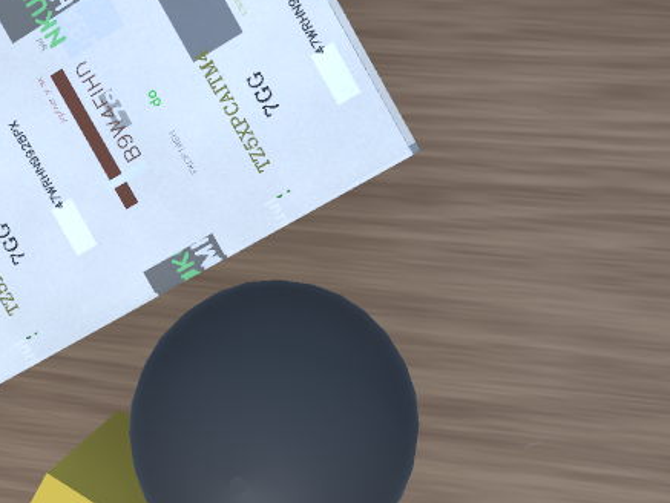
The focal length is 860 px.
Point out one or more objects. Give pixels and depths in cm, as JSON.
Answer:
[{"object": "ball", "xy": [273, 428], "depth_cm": 17.0}, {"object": "book", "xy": [74, 100], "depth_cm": 20.5}]

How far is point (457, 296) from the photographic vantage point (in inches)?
8.87

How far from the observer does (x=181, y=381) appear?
0.584ft

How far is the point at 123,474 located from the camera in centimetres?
22.0

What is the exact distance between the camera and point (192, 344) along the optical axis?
0.182m

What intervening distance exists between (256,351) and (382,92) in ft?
0.260

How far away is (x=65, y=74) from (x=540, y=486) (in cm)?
16.1

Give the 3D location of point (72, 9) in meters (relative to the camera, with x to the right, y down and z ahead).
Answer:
(-0.062, -0.057, 0.201)

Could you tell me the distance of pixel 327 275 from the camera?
0.754ft

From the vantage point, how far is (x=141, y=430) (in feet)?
0.603

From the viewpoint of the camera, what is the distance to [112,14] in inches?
7.86

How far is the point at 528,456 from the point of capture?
23.0cm

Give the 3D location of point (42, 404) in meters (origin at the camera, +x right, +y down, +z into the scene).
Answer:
(-0.084, 0.044, 0.249)
